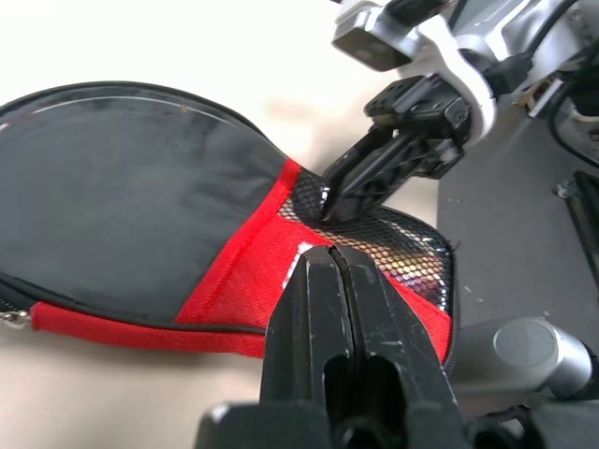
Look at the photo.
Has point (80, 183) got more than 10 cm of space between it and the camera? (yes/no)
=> yes
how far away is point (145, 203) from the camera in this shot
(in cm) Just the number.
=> 19.8
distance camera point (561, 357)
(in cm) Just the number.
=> 31.5
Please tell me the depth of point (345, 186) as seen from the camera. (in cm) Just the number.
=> 20.7
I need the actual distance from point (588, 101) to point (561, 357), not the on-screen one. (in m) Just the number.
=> 0.212
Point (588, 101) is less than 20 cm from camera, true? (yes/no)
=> no
